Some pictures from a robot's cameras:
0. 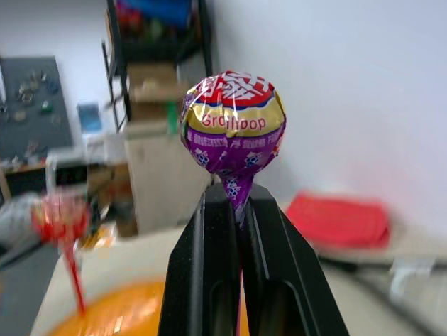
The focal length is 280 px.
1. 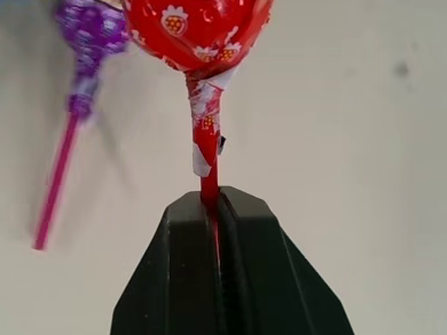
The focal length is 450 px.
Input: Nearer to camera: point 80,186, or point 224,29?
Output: point 224,29
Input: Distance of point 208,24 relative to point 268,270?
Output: approximately 46mm
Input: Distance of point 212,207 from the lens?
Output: approximately 90mm
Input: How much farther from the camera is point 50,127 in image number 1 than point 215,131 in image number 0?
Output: 95mm
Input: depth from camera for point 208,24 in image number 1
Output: approximately 85mm
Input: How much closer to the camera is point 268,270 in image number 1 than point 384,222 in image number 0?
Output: 535mm
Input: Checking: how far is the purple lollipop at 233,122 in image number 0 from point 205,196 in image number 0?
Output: approximately 22mm
